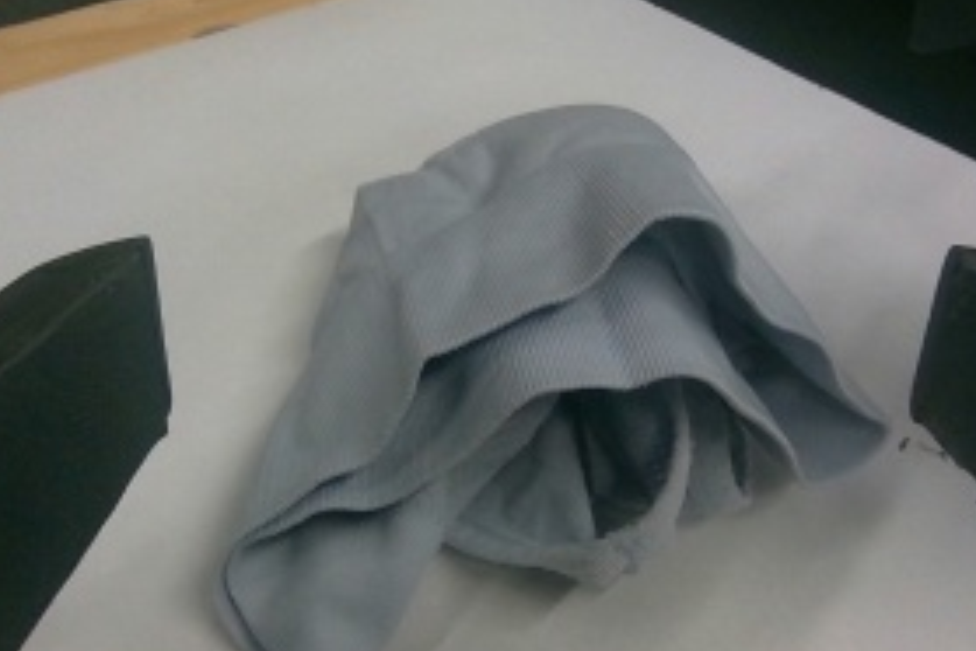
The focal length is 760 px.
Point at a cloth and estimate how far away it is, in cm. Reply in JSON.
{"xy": [550, 348], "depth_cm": 18.1}
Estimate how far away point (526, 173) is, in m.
0.23
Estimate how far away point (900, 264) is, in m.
0.36
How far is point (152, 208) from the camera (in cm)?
31.5
